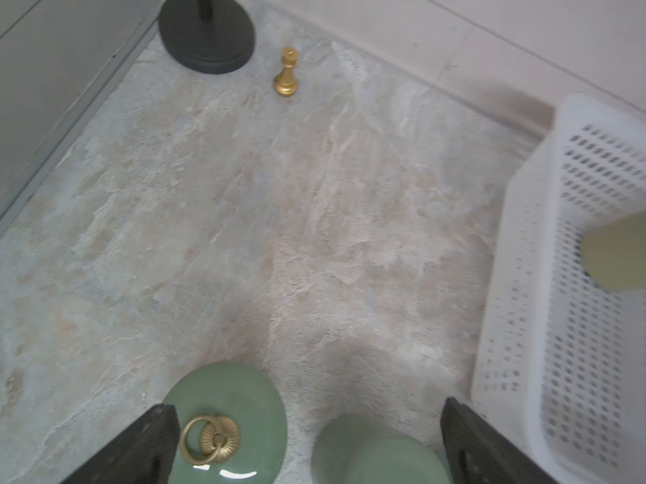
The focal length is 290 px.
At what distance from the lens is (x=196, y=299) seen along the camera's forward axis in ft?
0.844

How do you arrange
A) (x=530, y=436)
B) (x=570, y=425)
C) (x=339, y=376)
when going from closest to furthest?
(x=530, y=436)
(x=339, y=376)
(x=570, y=425)

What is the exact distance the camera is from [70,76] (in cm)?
29.3

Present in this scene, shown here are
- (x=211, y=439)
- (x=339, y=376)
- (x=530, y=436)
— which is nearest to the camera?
(x=211, y=439)

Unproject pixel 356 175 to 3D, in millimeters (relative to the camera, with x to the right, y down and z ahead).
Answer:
(38, -71, 337)

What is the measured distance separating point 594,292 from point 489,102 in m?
0.269

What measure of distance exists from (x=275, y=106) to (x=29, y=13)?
0.225m

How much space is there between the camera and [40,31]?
0.849 feet

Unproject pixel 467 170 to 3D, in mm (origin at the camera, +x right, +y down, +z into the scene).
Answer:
(184, -85, 378)

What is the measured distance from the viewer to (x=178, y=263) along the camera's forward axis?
0.863ft

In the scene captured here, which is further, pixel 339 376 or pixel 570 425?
pixel 570 425

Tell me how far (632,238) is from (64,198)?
56.5 centimetres

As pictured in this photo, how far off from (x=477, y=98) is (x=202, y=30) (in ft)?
1.226

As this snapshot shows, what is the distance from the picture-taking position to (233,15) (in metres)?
0.347

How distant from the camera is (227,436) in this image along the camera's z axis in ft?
0.496

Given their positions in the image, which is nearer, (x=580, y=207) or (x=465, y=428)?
(x=465, y=428)

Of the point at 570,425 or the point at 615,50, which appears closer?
the point at 570,425

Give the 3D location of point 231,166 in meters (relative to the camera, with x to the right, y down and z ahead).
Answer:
(-0.098, -0.075, 0.304)

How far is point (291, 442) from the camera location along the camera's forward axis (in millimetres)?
241

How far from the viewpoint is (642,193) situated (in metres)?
0.370

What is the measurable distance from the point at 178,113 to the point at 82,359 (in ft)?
0.779

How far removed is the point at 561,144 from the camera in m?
0.293

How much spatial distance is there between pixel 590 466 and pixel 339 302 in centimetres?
29.8
